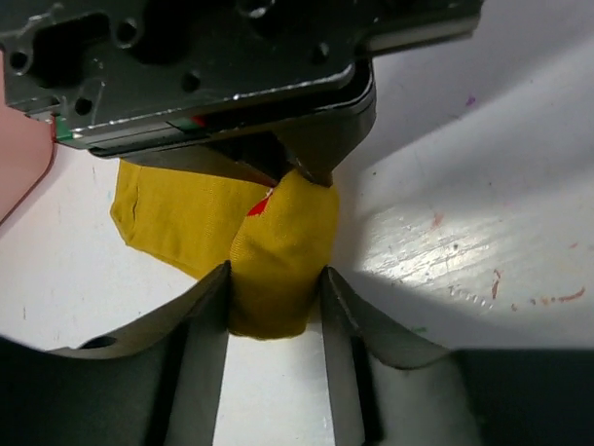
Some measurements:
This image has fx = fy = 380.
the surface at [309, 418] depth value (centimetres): 15.4
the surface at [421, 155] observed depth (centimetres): 14.0
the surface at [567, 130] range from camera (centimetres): 11.3
